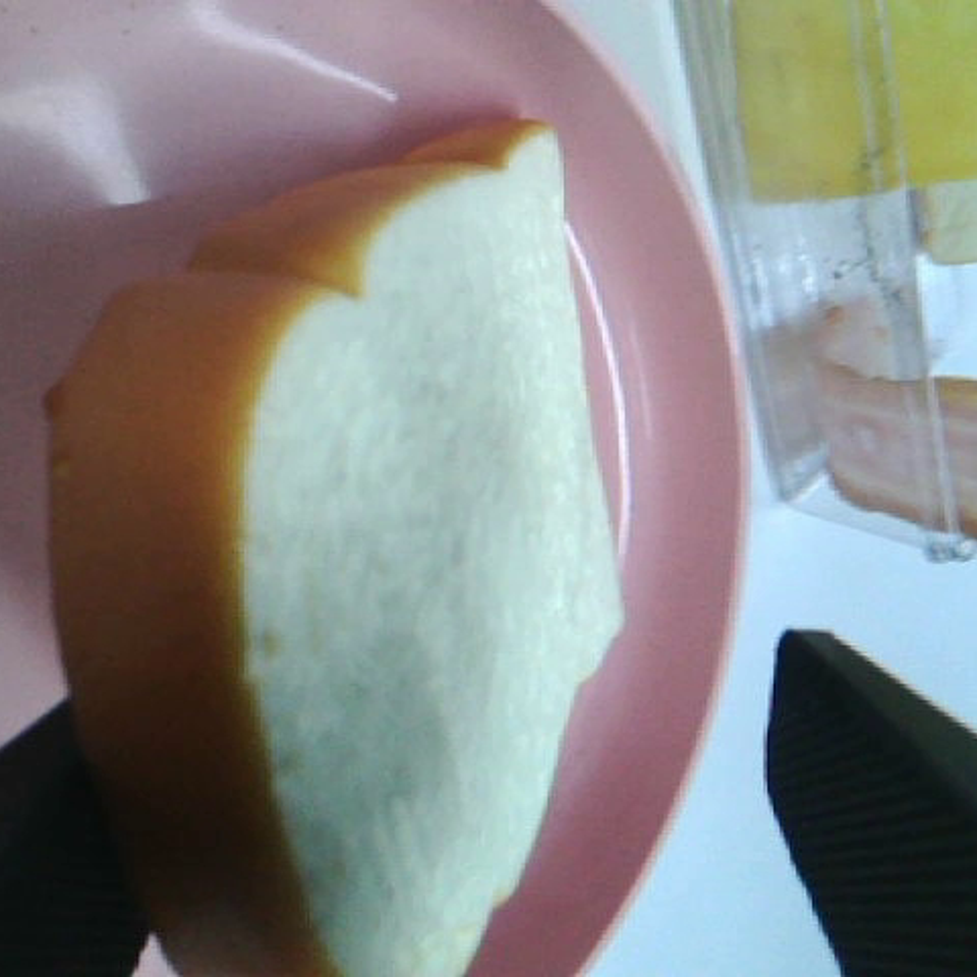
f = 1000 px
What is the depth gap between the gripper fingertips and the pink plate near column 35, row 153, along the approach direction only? 0.047 meters
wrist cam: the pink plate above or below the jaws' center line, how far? up by 0.060 meters
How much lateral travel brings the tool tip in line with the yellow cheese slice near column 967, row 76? right by 0.101 meters
